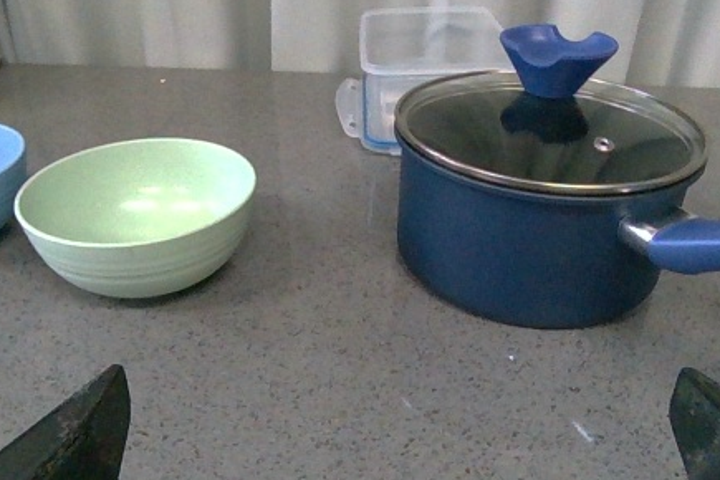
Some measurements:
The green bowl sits 17 inches from the camera.
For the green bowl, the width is 5 inches.
